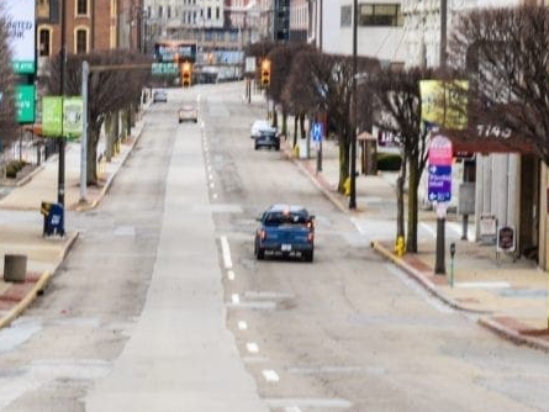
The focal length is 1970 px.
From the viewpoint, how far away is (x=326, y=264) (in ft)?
212

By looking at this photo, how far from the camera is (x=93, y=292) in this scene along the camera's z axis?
5484 cm

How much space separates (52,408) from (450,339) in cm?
1858

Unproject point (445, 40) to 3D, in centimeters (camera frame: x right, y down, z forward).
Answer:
(502, -487, 5826)

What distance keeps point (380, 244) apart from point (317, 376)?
4034 cm

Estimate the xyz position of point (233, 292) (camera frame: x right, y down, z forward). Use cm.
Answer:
(-113, 242, 5469)

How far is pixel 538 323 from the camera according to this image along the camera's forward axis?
150 ft

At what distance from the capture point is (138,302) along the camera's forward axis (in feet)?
170

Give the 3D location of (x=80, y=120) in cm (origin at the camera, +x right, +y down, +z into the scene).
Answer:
(-780, -346, 7920)

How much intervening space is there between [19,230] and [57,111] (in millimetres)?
4802

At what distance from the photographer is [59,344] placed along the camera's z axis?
39.6 m

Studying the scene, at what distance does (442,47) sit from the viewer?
54913 mm

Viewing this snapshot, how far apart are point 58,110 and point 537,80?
111 feet

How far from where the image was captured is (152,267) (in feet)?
207

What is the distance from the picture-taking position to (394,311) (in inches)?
1964

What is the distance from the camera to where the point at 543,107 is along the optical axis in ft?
146
